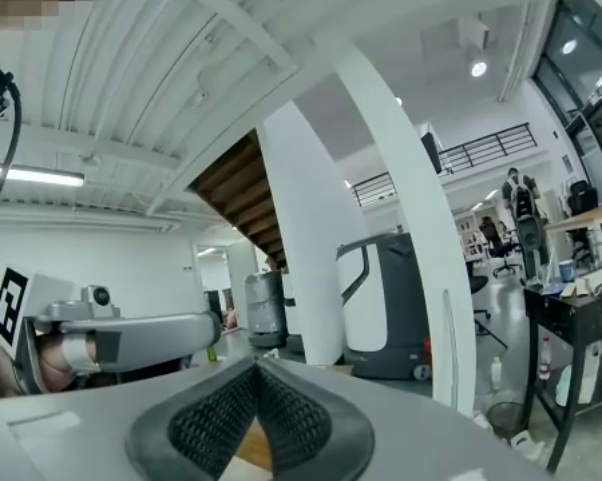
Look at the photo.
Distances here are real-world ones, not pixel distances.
The Euclidean distance from the spot at pixel (270, 82) to the spot at pixel (154, 294) measures 3.39 m.
Of the spot at pixel (173, 302) and the spot at pixel (270, 82), the more distant from the viewpoint is the spot at pixel (173, 302).
The range from the camera to the spot at pixel (340, 118) is 5.49 m.
Seen from the camera, the spot at pixel (154, 294) lies at a depth of 2.73 m.
From the lens, the spot at pixel (114, 271) is about 2.28 m away.
